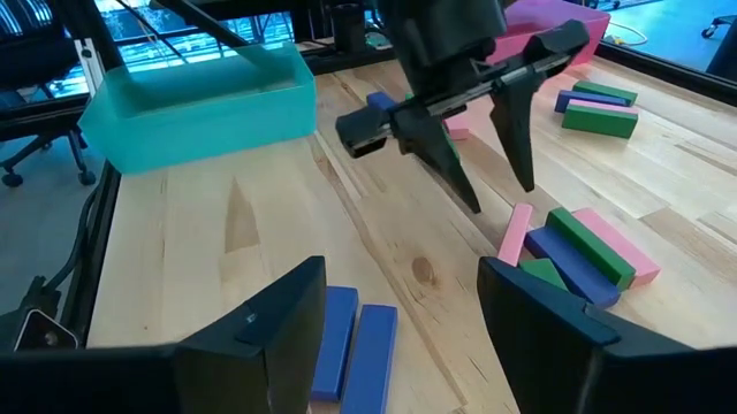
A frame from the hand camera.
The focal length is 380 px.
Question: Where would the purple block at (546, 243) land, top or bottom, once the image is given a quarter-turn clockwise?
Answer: bottom

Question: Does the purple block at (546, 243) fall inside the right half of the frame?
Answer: yes

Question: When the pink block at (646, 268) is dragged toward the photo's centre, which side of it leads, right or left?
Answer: left

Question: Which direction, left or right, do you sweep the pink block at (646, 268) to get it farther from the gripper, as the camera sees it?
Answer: right

